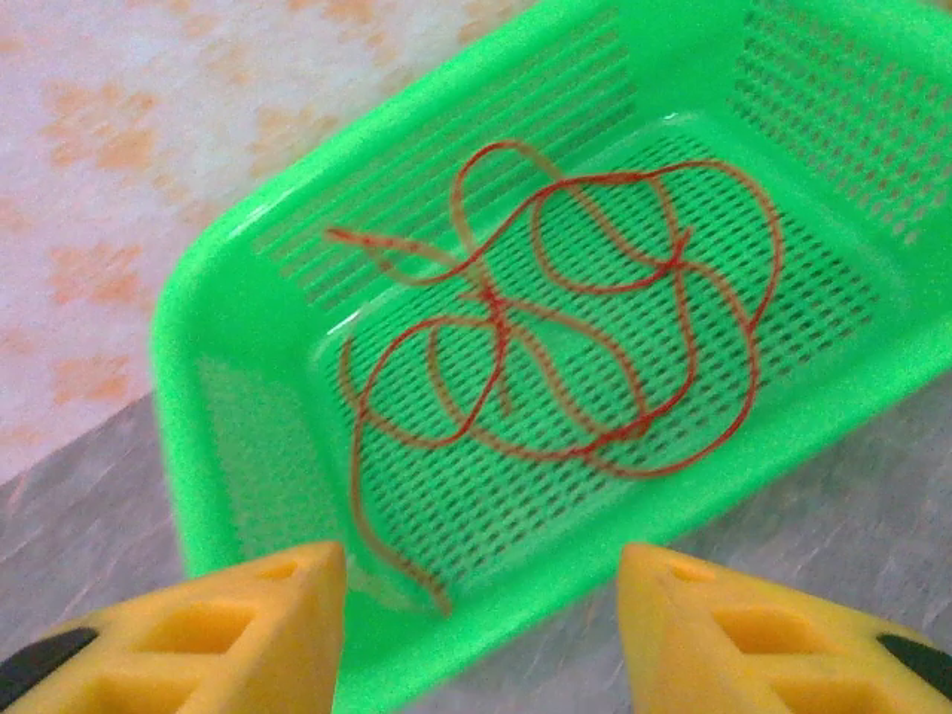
> How far must I push the gripper forward so the fingertips line up with the green basket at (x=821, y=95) (millimetres)? Tell me briefly.
Something like 241 mm.
> How far sideways must you move the gripper to be aligned with the green basket (millimetres)? Tell me briefly.
166 mm to the right.
> I'm the arm. In my wrist camera, how far is the green basket above or below where I'm pointing (millimetres)? Tell me briefly.
62 mm up in the tool frame.
